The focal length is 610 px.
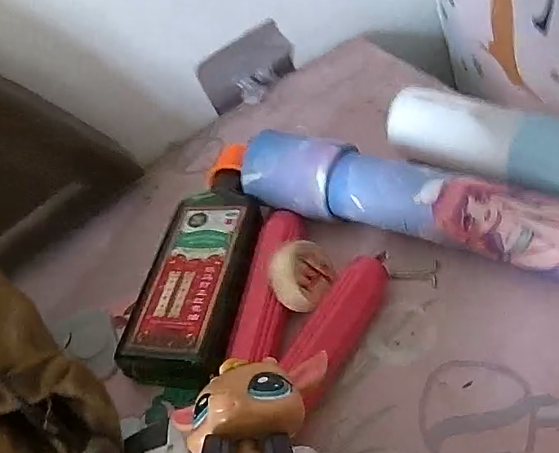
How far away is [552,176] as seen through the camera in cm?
20.9

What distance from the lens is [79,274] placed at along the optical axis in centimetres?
29.7

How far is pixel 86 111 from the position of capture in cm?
31.0

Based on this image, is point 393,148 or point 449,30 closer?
point 393,148

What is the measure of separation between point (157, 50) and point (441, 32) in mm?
196

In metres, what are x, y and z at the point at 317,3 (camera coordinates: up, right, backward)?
(0.131, 0.023, -0.341)

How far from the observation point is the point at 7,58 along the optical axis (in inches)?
10.79

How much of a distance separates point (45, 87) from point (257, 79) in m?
0.121

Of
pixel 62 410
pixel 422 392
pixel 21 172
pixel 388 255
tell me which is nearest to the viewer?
pixel 62 410

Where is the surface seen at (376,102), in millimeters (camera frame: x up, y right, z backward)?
(65, 51, -312)

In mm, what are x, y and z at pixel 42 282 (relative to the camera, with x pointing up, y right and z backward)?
(-28, -124, -304)

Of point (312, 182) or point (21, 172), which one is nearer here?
point (312, 182)

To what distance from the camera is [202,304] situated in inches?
8.80

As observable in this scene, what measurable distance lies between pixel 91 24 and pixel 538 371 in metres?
0.255

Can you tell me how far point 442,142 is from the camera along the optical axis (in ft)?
0.783

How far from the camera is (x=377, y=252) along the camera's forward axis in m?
0.246

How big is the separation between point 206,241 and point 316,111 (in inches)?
4.48

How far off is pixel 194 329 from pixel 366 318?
0.063m

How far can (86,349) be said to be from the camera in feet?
0.853

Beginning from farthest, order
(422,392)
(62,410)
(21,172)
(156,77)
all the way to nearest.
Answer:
(156,77), (21,172), (422,392), (62,410)

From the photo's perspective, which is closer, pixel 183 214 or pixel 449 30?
pixel 183 214

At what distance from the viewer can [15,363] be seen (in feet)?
0.558

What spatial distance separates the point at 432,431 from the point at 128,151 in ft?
0.736
